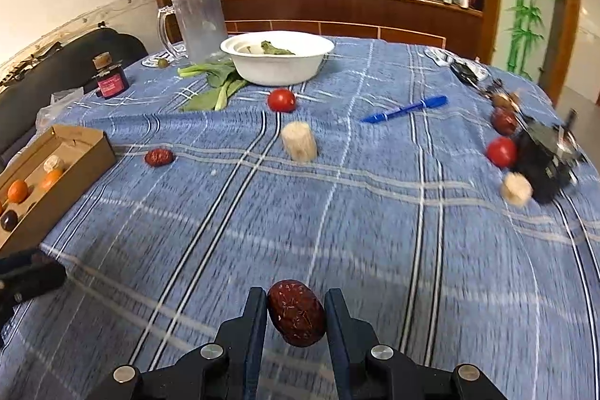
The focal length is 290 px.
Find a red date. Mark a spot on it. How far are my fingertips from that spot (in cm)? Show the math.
Where the fingertips would meet: at (294, 300), depth: about 12.9 cm
Red date: at (296, 312), depth: about 10.9 cm
Forward = object depth - fingertip depth = 10.9 - 12.9 = -2.0 cm
Right of the fingertips: about 0.1 cm
Down from the fingertips: about 0.0 cm
Straight-line distance = sqrt(forward^2 + right^2 + down^2) = sqrt((-2.0)^2 + 0.1^2 + 0.0^2) = 2.0 cm
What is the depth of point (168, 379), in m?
0.068
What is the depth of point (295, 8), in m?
0.783
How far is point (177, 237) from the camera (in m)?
0.205
